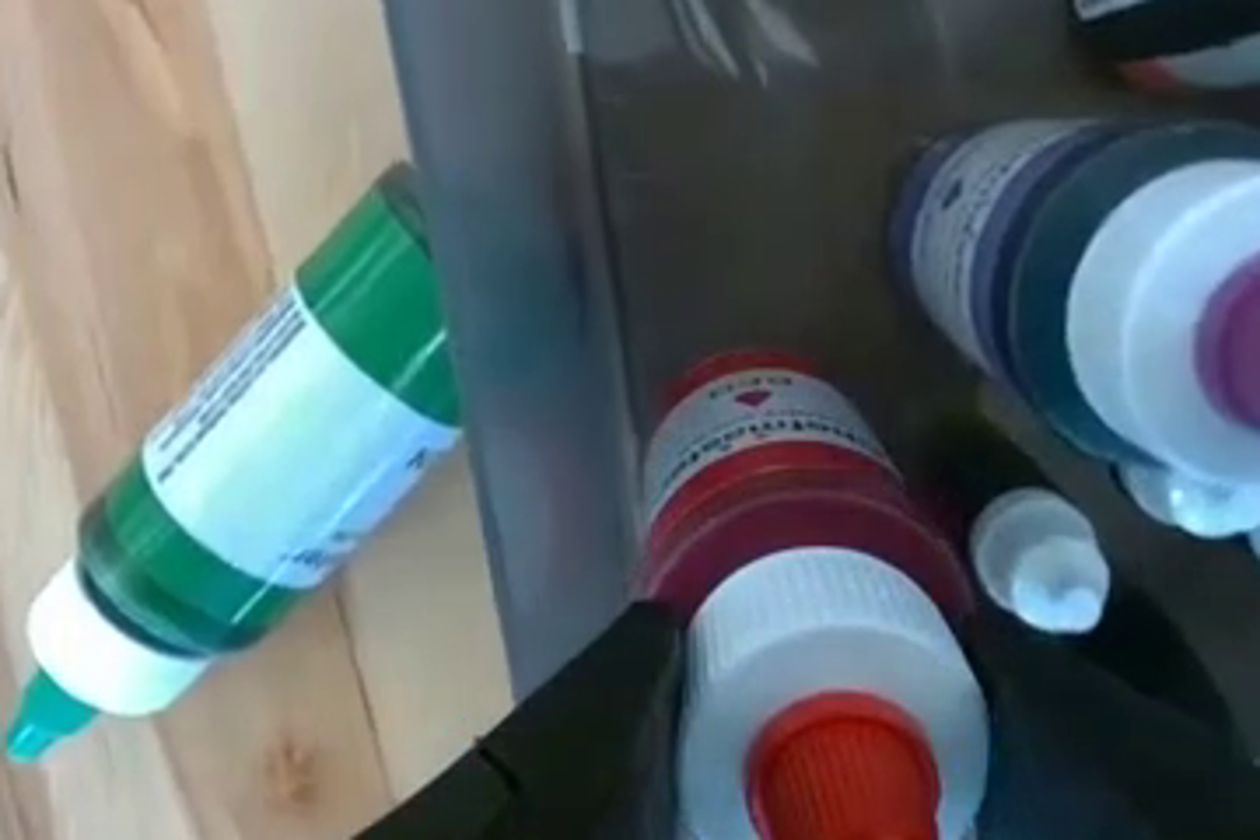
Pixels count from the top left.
Q: Not the length, the width: how wide is the small green bottle located at x=274, y=467? A rough figure will do. Say it as you would aloud.
A: Three centimetres
